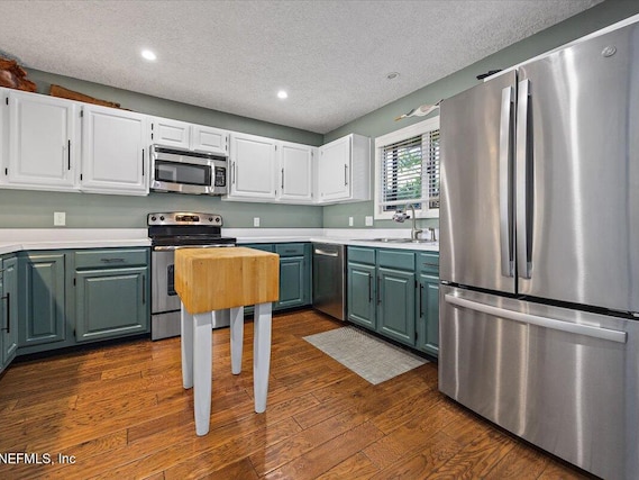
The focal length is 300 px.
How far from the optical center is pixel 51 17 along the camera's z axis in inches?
81.3

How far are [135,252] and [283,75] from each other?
7.07 ft

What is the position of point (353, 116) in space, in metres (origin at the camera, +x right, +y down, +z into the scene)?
(0.44, -1.63, 3.99)

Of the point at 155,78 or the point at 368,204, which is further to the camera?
the point at 368,204

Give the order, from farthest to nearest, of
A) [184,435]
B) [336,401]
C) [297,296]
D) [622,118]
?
[297,296]
[336,401]
[184,435]
[622,118]

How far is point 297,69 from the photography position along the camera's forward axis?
2.79 meters

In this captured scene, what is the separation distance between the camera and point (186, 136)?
10.6ft

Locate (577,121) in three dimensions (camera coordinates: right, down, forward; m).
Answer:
(1.08, -0.49, 1.29)

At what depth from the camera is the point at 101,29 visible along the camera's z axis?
2.20 meters

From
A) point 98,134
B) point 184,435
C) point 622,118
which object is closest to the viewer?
point 622,118

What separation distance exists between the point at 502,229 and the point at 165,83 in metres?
3.27

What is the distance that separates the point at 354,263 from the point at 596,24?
2.48m

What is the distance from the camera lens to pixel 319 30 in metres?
2.26

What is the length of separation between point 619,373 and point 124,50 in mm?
3700

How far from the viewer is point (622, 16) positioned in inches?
77.8

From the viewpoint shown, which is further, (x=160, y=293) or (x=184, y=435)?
(x=160, y=293)

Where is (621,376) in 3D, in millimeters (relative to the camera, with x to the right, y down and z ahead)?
(1173, 528, 1207)

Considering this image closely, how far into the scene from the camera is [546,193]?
4.55 feet

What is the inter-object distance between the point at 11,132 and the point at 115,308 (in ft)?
5.50

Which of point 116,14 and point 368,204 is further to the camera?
point 368,204

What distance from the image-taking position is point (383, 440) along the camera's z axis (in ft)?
4.97

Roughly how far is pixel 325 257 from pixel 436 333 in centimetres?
157

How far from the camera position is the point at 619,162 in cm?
119
